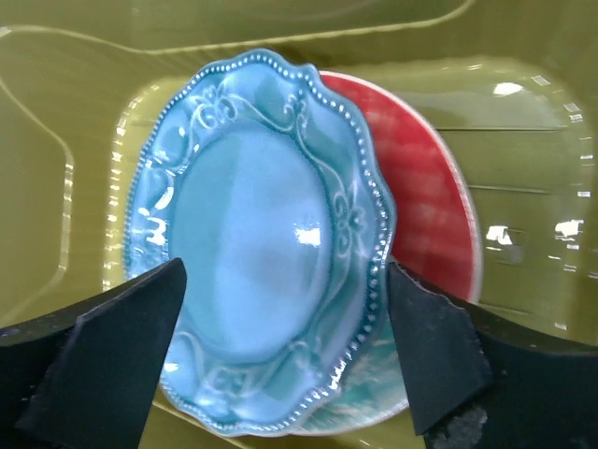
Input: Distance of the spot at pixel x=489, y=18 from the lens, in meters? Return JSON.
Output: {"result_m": 0.159}
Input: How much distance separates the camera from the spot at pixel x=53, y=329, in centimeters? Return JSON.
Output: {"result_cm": 7.7}
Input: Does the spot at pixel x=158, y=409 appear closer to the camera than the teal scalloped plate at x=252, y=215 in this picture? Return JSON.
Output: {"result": false}
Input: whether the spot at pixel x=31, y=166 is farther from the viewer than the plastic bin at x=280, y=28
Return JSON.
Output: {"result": true}
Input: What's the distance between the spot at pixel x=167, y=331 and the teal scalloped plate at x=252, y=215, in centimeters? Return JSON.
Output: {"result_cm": 7.3}
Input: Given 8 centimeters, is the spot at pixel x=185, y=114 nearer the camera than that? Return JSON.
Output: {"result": false}
